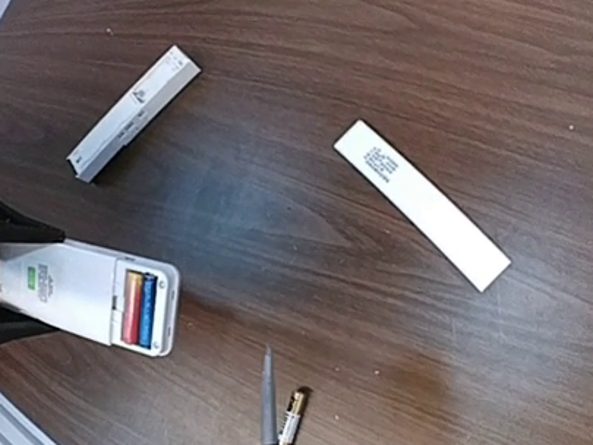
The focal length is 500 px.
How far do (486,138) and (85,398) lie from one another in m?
0.396

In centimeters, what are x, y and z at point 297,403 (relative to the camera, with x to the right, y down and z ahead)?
(0.2, 12.5, 32.8)

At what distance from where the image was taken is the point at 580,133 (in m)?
0.312

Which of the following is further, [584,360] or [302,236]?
[302,236]

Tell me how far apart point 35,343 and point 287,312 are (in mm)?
269

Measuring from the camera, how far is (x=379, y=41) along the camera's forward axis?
0.384 m

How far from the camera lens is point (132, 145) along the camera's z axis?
1.462ft

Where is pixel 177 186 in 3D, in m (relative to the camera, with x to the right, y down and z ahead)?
(-0.101, -0.031, 0.416)

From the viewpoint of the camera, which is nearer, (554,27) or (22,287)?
(22,287)

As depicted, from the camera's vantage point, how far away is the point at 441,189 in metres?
0.338

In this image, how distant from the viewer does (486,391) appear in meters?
0.294

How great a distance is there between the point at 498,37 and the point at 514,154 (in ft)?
0.327

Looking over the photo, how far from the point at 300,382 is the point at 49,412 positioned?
0.851 ft

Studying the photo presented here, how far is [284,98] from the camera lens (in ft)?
1.312

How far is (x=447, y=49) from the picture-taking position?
36.2 cm

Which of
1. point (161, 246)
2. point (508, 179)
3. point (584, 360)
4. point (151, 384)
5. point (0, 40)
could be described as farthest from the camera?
point (0, 40)

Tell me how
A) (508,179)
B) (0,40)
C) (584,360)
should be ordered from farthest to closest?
1. (0,40)
2. (508,179)
3. (584,360)

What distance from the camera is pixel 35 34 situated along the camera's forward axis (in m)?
0.564

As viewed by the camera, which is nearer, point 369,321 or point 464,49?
point 369,321

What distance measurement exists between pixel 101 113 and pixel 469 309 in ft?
1.278

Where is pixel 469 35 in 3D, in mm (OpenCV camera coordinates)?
(136, -148, 359)

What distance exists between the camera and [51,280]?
278mm

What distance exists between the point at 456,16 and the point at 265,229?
0.231 m
